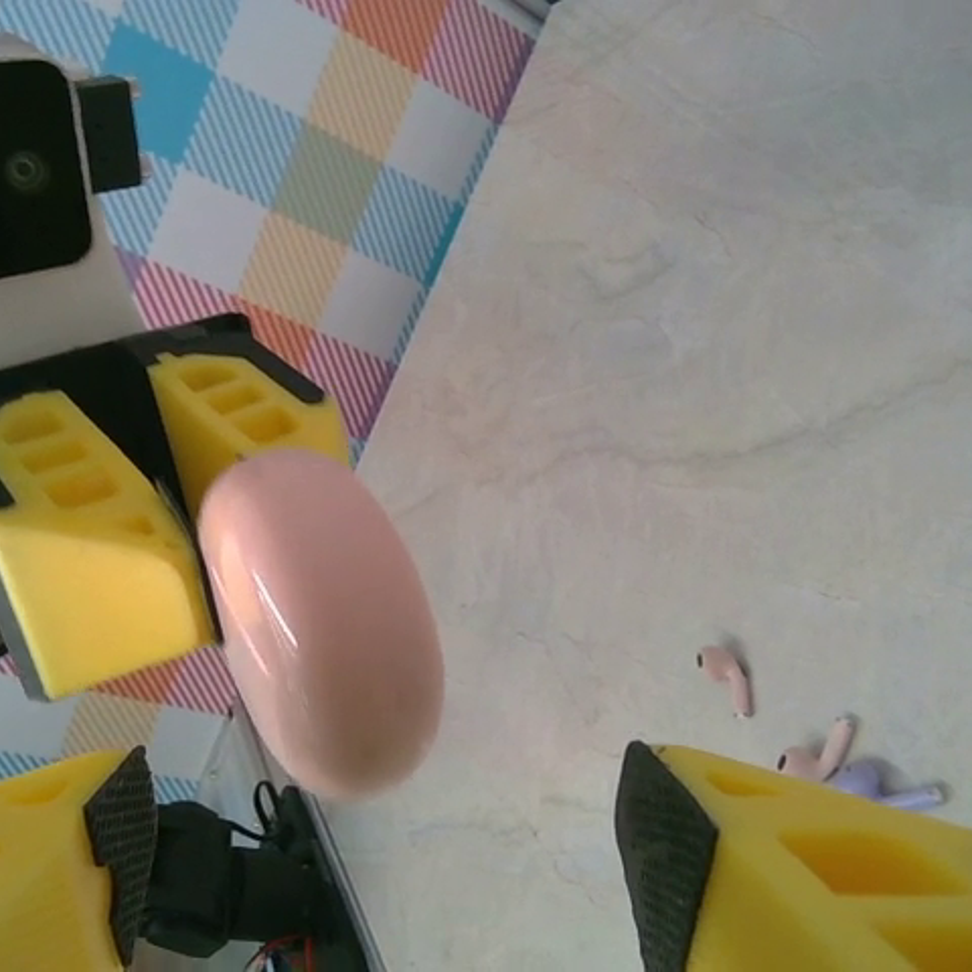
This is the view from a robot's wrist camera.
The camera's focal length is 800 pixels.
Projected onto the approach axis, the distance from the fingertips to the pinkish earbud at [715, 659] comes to 21 cm.
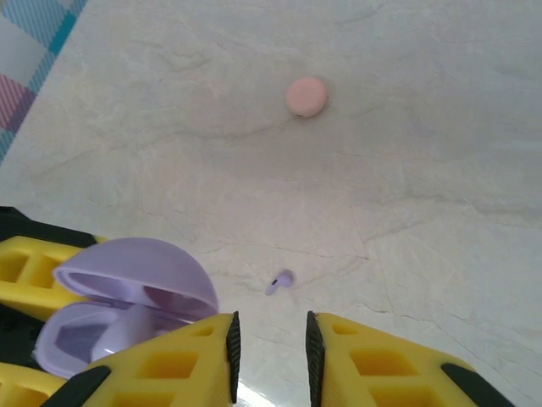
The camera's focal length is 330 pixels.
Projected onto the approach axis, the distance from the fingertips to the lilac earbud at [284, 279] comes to 22 cm.
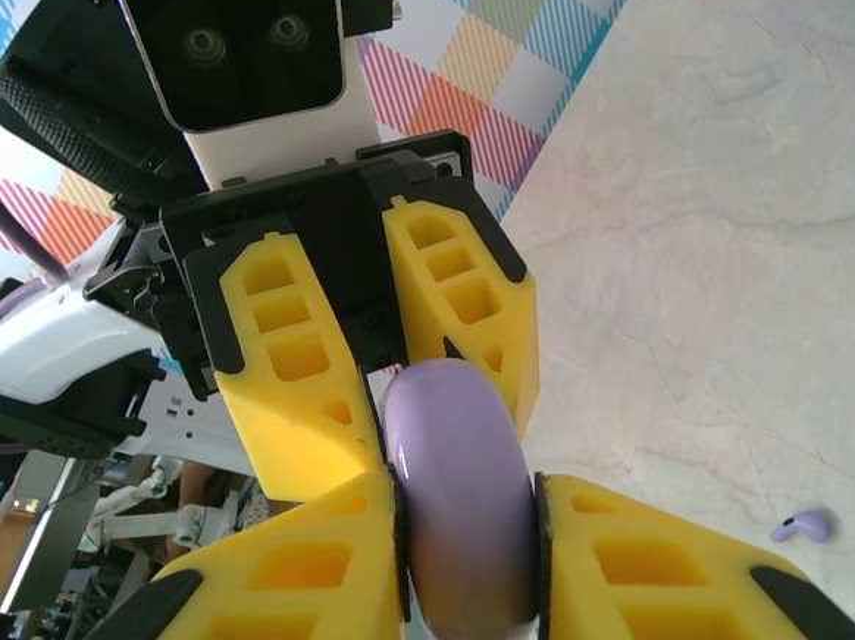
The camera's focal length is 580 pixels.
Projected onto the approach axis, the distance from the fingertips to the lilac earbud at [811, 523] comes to 16 cm.
